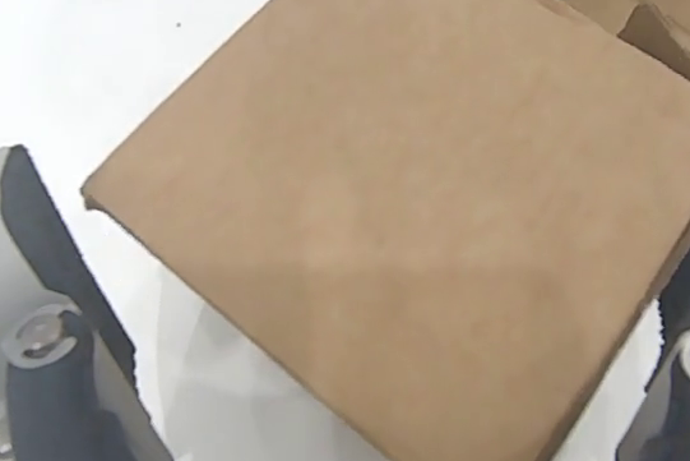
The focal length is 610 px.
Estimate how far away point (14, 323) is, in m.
0.078
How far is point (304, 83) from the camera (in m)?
0.104
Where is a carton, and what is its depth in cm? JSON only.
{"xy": [430, 250], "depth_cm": 9.3}
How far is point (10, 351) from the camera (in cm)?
7.5
